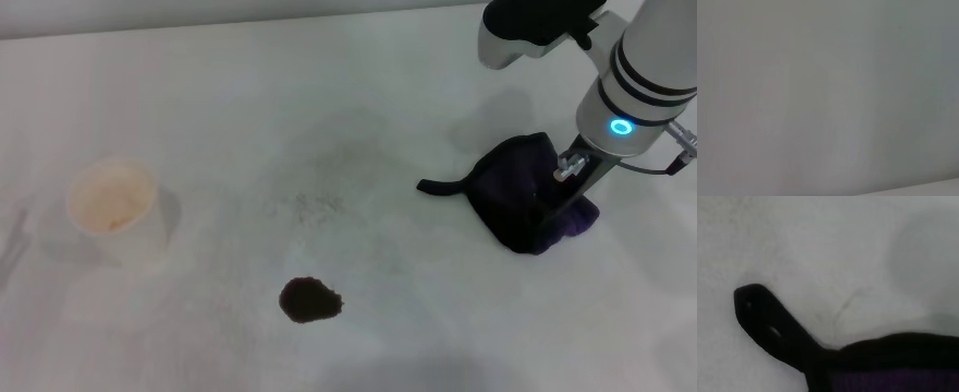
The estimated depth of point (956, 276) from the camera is 20.8 centimeters.
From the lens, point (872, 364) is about 19.6 centimeters away.
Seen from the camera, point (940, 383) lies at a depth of 19.8 centimeters.
